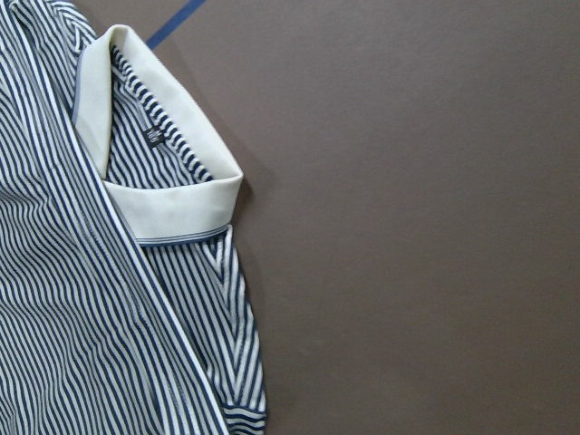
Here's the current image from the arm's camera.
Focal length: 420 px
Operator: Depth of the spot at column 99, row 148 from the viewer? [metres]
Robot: It's about 0.324 m away.
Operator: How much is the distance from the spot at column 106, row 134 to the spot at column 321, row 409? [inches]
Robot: The distance is about 9.9 in.
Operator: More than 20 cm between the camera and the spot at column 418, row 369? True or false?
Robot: True
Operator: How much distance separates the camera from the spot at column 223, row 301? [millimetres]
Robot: Around 286 mm.
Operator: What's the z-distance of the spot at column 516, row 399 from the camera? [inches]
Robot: It's roughly 8.9 in from the lens.
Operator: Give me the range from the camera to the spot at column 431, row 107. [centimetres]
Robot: Close to 25.1 cm.
